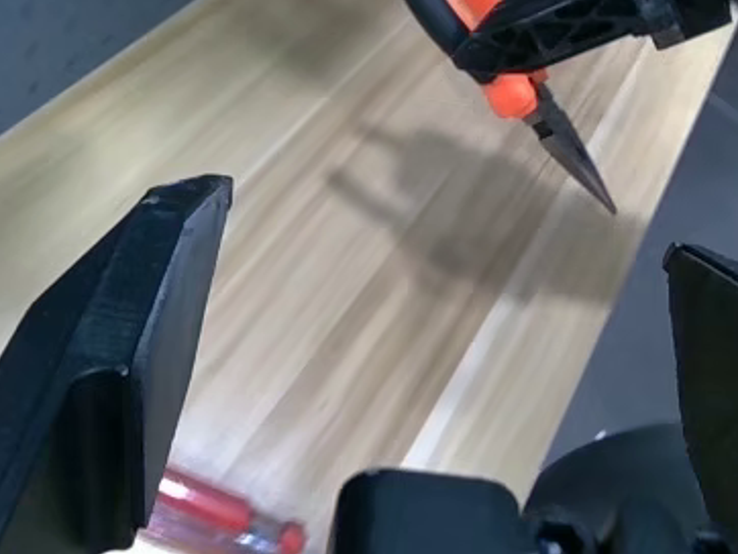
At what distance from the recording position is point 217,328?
355mm

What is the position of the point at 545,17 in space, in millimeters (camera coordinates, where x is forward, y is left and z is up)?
(296, -67, 99)

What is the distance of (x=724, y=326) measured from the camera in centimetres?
10.9

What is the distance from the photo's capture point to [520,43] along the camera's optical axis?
307mm

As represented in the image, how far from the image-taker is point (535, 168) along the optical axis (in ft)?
1.46

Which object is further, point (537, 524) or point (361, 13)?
point (361, 13)

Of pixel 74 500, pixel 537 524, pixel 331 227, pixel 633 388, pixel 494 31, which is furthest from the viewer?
pixel 633 388

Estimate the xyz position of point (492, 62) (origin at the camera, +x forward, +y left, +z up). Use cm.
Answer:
(31.6, -4.9, 8.7)

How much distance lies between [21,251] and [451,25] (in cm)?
21.1

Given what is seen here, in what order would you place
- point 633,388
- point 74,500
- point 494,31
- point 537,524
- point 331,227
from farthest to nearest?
1. point 633,388
2. point 331,227
3. point 494,31
4. point 74,500
5. point 537,524

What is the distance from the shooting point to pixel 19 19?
1.053 ft

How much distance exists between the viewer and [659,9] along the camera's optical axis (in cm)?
28.8

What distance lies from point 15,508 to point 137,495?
0.02m

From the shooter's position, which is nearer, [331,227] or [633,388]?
[331,227]

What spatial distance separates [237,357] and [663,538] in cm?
29.6

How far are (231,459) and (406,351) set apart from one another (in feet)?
0.29

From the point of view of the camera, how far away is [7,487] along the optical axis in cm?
7.1

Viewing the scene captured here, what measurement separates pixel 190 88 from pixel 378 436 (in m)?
0.21

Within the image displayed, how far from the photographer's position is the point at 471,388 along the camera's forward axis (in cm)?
35.9

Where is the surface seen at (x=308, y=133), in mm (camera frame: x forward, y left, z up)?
(425, 33, 77)

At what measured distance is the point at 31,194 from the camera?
37.5 cm

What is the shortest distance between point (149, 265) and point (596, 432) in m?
1.01
